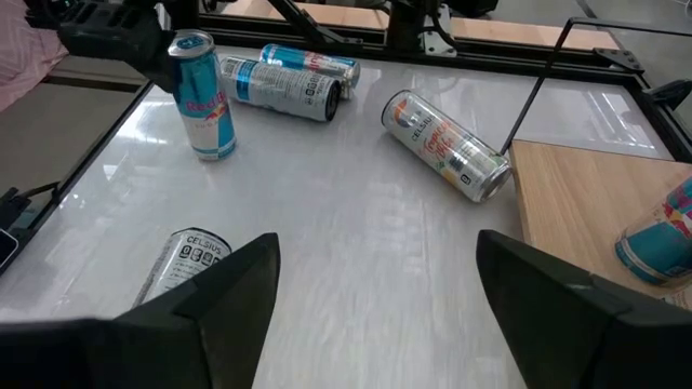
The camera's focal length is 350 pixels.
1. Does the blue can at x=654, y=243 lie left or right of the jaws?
right
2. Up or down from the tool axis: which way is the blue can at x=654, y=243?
down
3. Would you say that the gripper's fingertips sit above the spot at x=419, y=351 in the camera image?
yes
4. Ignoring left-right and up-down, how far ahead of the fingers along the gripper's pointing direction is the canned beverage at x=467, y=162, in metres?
0.256 m
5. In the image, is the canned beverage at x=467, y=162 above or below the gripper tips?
above
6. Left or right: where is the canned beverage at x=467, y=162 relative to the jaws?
right
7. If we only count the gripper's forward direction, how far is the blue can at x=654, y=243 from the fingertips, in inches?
5.5 in
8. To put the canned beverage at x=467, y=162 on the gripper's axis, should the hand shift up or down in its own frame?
down
